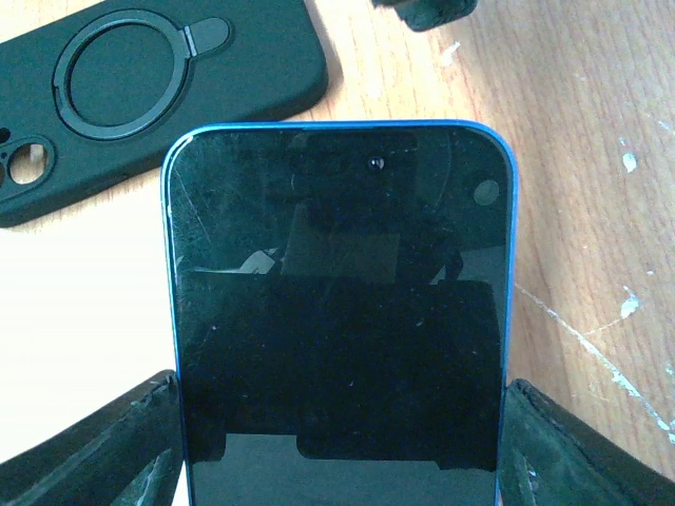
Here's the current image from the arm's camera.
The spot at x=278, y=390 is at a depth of 8.8 centimeters.
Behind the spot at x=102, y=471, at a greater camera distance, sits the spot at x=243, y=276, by 2.2 centimeters.
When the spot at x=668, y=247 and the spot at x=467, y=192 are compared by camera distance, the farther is the spot at x=668, y=247.
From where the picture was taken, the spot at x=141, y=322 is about 14.8 centimeters away.
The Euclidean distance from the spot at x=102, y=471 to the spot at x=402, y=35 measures 16.2 centimeters.
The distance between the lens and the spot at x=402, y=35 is 15.8 centimeters.
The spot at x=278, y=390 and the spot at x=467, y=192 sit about 5.7 centimeters from each other.
